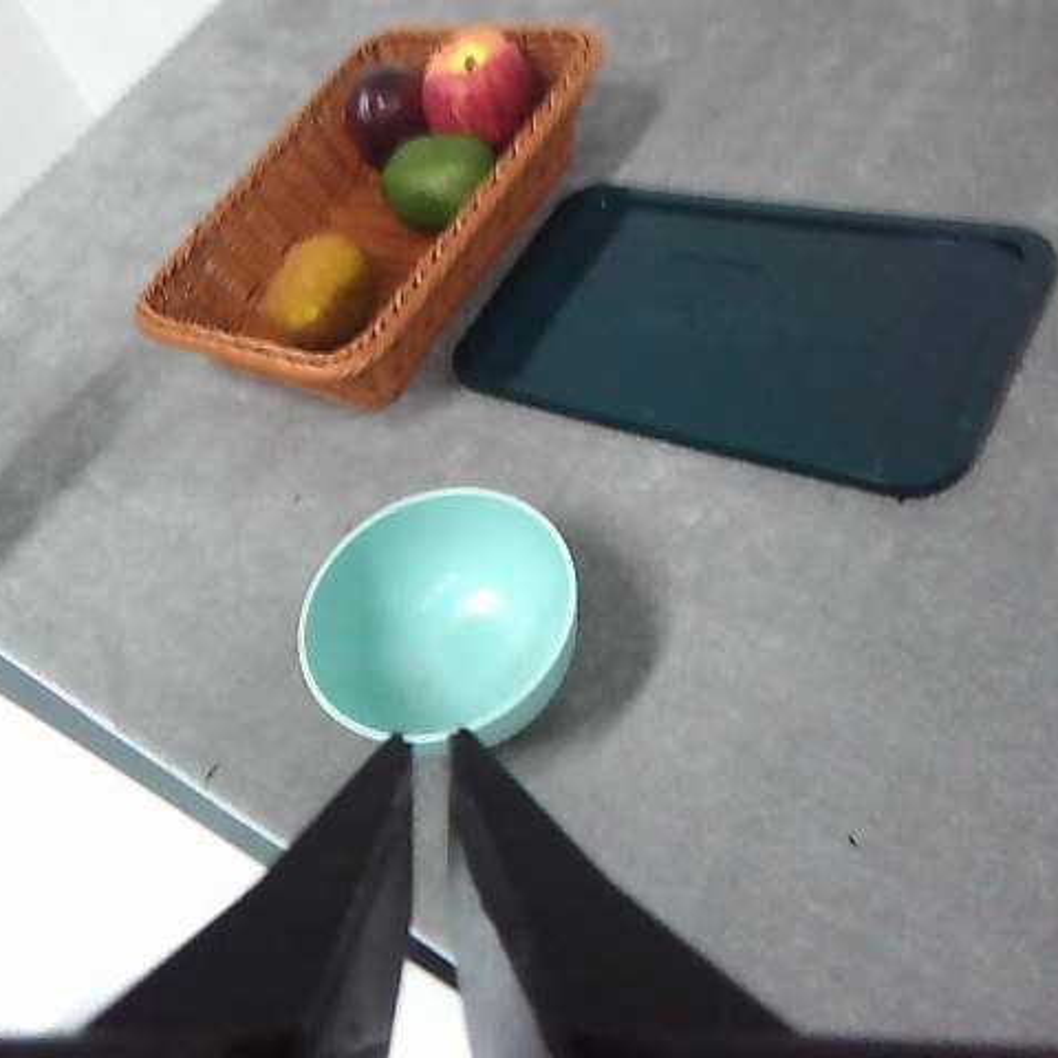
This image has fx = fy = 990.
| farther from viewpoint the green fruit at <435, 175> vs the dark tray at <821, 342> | the green fruit |
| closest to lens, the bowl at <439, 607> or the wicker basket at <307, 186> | the bowl |
